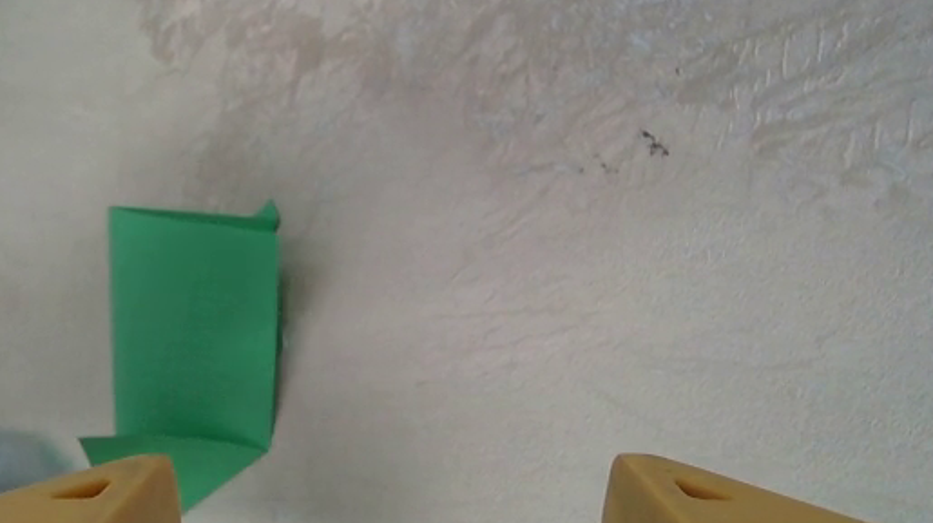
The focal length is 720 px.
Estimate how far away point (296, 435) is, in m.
0.32
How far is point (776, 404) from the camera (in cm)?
19.7
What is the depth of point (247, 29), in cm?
37.7
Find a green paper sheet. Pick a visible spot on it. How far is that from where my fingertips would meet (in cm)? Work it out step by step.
Where the fingertips would meet: at (392, 488), depth ≈ 9.4 cm
Green paper sheet: at (192, 275), depth ≈ 29.8 cm
Ahead = object depth - fingertip depth = 29.8 - 9.4 = 20.4 cm
Right of the fingertips ≈ -8.2 cm
Down from the fingertips ≈ -1.5 cm
Distance = √(ahead² + right² + down²) = √(20.4² + (-8.2)² + (-1.5)²) = 22.0 cm
